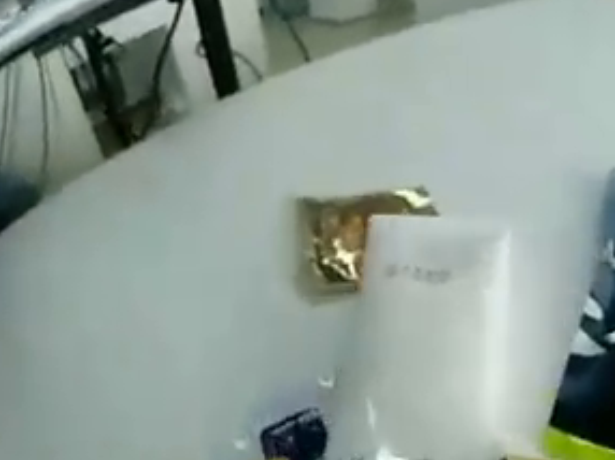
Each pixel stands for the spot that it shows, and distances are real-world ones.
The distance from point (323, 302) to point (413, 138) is 13.4 cm.
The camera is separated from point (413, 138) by 26.4 cm.
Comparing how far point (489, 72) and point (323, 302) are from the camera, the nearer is point (323, 302).
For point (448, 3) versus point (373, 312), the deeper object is point (448, 3).
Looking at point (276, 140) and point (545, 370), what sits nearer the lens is point (545, 370).
